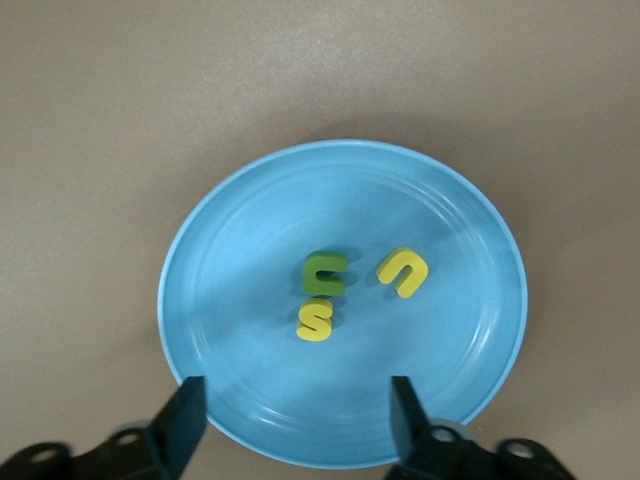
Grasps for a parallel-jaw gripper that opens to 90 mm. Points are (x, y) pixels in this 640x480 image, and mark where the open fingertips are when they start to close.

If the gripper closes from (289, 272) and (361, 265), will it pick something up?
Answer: Yes

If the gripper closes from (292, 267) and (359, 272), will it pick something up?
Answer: Yes

